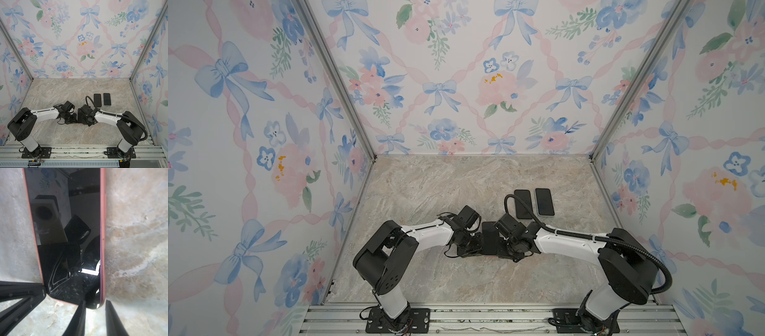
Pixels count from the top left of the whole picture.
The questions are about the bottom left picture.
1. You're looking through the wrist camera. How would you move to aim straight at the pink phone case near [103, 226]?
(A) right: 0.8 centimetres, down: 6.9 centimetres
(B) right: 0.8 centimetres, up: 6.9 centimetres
(B)
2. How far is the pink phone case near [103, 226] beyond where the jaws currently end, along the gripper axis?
2.2 centimetres
